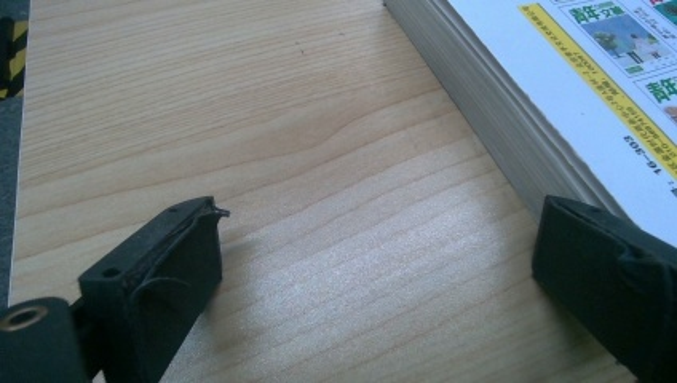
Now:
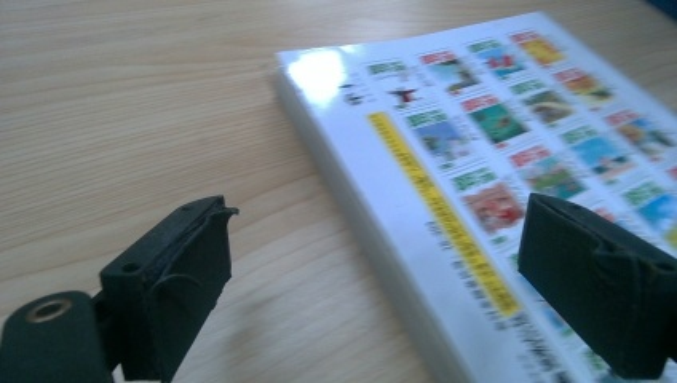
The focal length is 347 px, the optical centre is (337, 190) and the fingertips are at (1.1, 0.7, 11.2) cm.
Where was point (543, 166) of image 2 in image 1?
out of view
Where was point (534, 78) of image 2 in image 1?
out of view
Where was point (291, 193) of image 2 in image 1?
[414, 110]
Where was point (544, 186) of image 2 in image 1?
out of view
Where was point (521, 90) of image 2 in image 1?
out of view
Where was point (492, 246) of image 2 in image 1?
out of view
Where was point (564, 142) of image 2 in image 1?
out of view
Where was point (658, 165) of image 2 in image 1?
out of view
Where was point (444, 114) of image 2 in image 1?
[620, 7]
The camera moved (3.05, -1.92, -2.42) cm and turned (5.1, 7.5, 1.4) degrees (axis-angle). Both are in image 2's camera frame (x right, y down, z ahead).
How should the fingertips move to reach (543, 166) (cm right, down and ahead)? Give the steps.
Match in image 1: out of view, so can't triangulate
Estimated depth ≈ 15.2 cm
Right of the camera = (x - centre x) * depth / focal length = (543 - 337) * 15.2 / 347 = 9.0 cm
Down from the camera = (y - centre y) * depth / focal length = (166 - 190) * 15.2 / 347 = -1.1 cm
Offset = (right, down, depth) - fingertips = (9.0, -1.1, 15.2) - (1.1, 0.7, 11.2) = (7.9, -1.8, 4.0) cm
Would the fingertips close on that exact spot? no
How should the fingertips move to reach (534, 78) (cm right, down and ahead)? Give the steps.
Match in image 1: out of view, so can't triangulate
Estimated depth ≈ 18.6 cm
Right of the camera ≈ 10.7 cm
Down from the camera ≈ -6.1 cm
Offset = (right, down, depth) - fingertips = (10.7, -6.1, 18.6) - (1.1, 0.7, 11.2) = (9.6, -6.8, 7.4) cm
Would the fingertips close on that exact spot? no
